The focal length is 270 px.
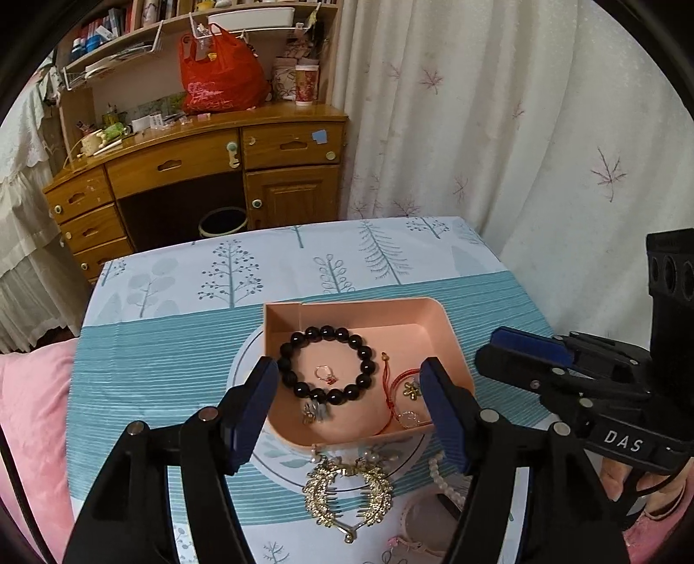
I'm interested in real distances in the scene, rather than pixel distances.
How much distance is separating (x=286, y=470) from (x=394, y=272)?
0.27 m

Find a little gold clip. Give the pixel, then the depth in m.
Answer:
[315, 412], 0.220 m

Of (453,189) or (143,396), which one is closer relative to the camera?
(143,396)

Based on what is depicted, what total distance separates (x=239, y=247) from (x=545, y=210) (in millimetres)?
449

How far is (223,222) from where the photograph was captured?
1125 mm

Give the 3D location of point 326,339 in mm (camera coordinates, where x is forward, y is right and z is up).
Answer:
(268, -19, -47)

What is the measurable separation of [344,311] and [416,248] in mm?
192

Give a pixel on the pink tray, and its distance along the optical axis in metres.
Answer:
(447,330), 0.247 metres

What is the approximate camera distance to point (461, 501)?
16.2cm

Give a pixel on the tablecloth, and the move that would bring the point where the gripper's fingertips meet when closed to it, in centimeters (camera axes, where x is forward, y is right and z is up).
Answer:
(152,347), offset (10.7, -21.6, -2.5)

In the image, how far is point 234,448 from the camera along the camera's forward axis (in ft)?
0.21

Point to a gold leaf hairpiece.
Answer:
[347, 490]

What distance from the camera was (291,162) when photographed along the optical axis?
80.0 centimetres

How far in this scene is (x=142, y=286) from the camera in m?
0.29

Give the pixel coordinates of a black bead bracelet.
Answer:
(328, 367)

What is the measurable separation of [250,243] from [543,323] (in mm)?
452

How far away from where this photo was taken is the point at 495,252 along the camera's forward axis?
0.44 metres

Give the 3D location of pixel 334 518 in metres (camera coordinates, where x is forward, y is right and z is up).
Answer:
(0.159, -0.009, -0.181)

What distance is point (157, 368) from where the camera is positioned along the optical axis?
224 millimetres

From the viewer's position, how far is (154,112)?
0.79 metres

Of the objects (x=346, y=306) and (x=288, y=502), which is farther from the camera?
(x=346, y=306)

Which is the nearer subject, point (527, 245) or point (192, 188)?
point (527, 245)
